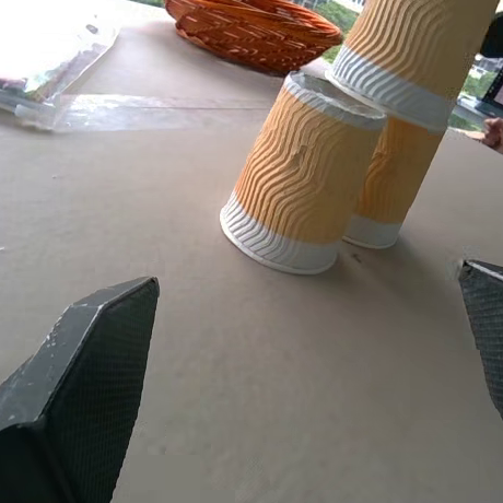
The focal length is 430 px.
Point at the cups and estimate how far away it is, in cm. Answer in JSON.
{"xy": [297, 174], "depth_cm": 20.6}
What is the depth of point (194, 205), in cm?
24.5
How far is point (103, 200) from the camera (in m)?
0.216
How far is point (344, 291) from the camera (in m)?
0.228
